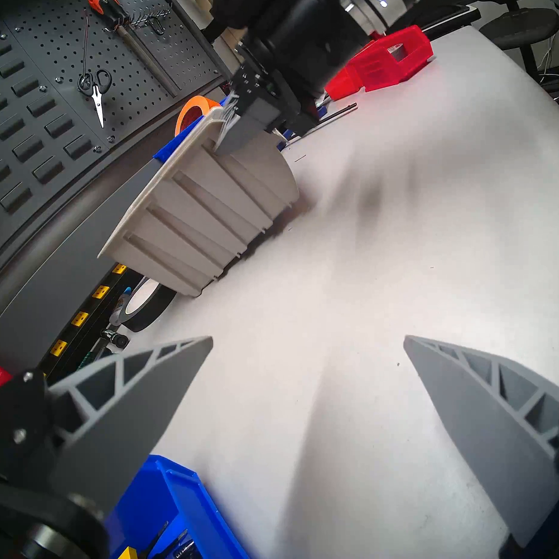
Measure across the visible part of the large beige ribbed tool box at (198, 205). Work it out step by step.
Physical span ≈ 12.8 cm
Edges: (159, 171), (246, 247)
Span in pixels = √((246 − 159)² + (247 − 171)²) = 116 px
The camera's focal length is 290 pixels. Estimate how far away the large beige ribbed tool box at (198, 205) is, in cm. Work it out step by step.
Distance = focal length × physical span ÷ span in pixels = 290 × 12.8 ÷ 116 = 32.0 cm
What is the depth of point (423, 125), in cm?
34.9
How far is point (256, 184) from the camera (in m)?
0.312
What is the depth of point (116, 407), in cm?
6.1
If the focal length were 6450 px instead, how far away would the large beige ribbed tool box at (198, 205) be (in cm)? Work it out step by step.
Distance = focal length × physical span ÷ span in pixels = 6450 × 12.8 ÷ 116 = 711.7 cm
